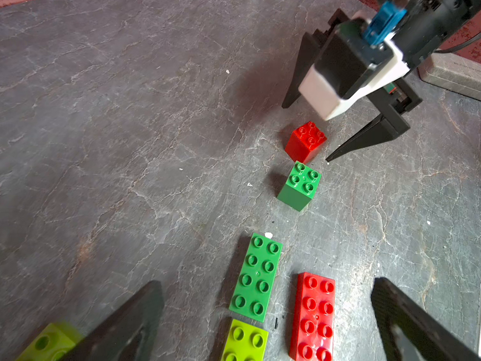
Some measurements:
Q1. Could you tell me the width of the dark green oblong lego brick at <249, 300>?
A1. Around 3.1 centimeters across.

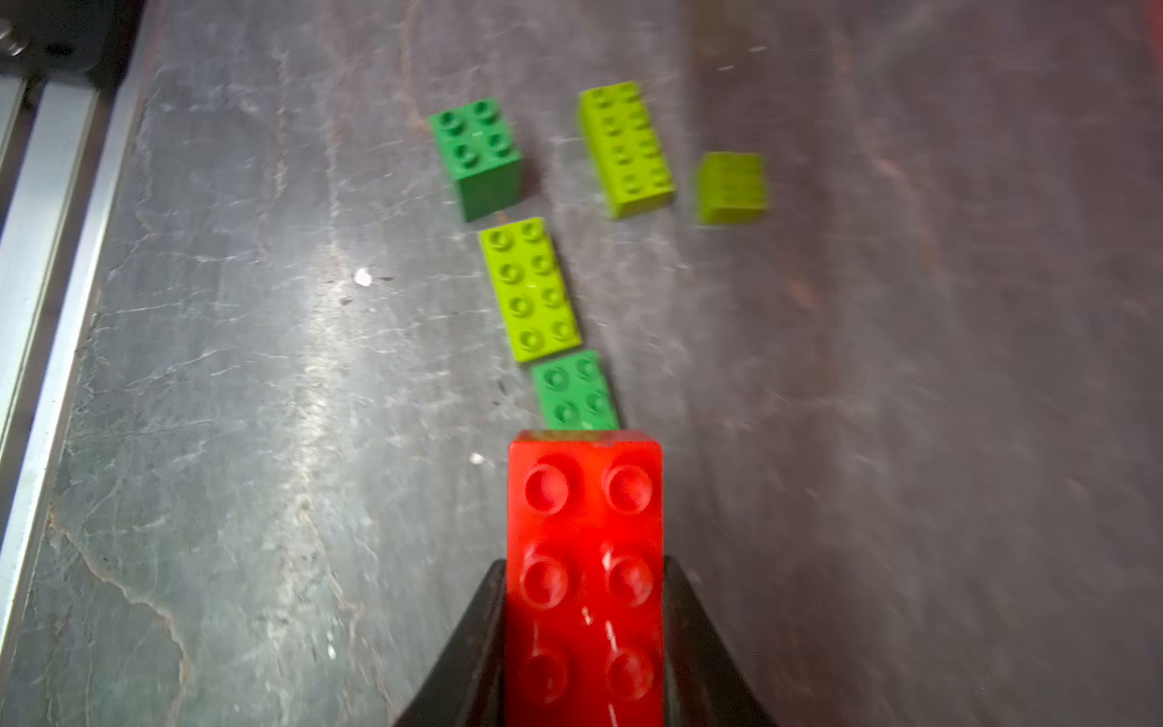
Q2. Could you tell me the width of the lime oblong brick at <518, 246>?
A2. Around 3.3 centimeters across.

